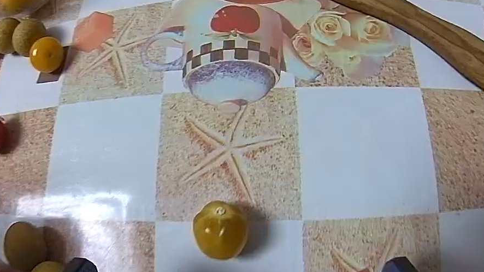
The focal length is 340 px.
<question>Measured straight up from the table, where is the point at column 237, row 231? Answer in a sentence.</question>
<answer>Relative to the table, the height of the point at column 237, row 231 is 1.6cm.</answer>
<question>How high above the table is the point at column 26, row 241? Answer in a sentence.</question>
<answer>Relative to the table, the height of the point at column 26, row 241 is 1.8cm.</answer>
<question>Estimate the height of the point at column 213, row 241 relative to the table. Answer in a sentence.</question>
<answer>Relative to the table, the height of the point at column 213, row 241 is 1.7cm.</answer>
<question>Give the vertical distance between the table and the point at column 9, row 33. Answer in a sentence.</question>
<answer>Measured up from the table, the point at column 9, row 33 is at 1.9cm.</answer>
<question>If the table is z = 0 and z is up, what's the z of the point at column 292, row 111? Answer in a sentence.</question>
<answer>Relative to the table, the height of the point at column 292, row 111 is 0.0cm.</answer>
